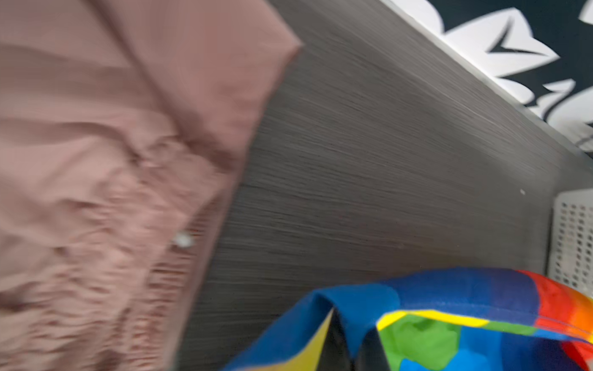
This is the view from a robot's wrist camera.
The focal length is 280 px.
Operator: Need depth of the salmon-pink shorts @ <64, 138> from the camera.
Robot: It's 0.146 metres away.
Operator: I want to know how far the spot at <237, 298> is from the camera.
Robot: About 0.232 metres from the camera.
Operator: How far from the camera would you say the spot at <197, 312> is?
Robot: It's about 0.223 metres away.
Operator: Would you say the spot at <426, 119> lies more than 0.5 metres from where the camera is?
Robot: no
Operator: Between the salmon-pink shorts @ <64, 138> and the spot at <197, 312>, how far is it?
Robot: roughly 0.133 metres
